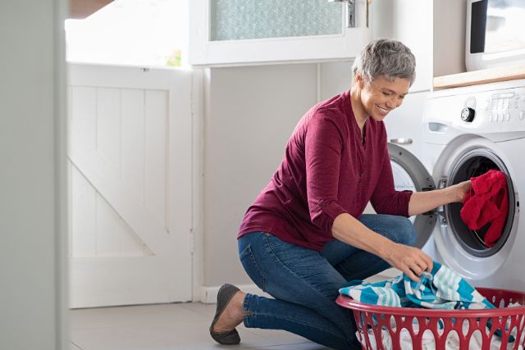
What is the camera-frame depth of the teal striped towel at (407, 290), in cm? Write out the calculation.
Opposite edges: (339, 292), (480, 293)
Real span parallel to the image plane: about 34.5 cm
Span in the image = sqrt((480 - 339)^2 + (293 - 292)^2) = 141 px
Focal length: about 790 px
Distance = focal length * real span / span in the image = 790 * 34.5 / 141 = 193.3 cm
